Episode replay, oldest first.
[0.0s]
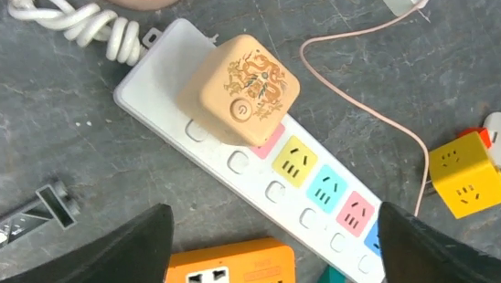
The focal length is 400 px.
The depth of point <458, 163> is 15.3in.
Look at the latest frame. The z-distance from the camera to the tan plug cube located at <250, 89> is 10.0in.
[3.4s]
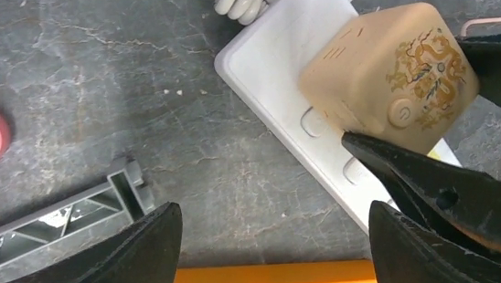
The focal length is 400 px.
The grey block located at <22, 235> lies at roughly 8.0in from the camera.
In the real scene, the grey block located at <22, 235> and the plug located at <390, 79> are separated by 7.6in, point to point.
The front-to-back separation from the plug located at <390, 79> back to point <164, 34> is 2.3in.
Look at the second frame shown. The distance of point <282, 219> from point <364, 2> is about 5.9in.
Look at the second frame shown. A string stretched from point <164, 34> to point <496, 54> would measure 6.5in.
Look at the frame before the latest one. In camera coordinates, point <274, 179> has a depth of 12.9in.
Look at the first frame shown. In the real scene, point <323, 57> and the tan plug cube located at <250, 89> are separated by 6.0in, point to point.
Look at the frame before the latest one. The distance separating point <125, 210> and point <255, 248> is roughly 4.3in.
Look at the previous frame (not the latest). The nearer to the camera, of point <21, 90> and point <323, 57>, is point <21, 90>.
